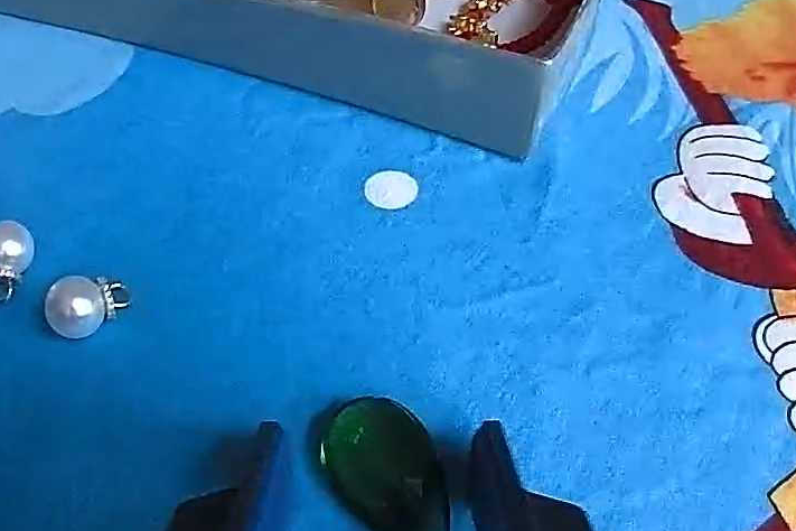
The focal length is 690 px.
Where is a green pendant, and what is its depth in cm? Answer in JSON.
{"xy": [383, 466], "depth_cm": 12.4}
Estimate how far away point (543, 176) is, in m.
0.170
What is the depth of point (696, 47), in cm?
20.5
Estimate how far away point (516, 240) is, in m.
0.158
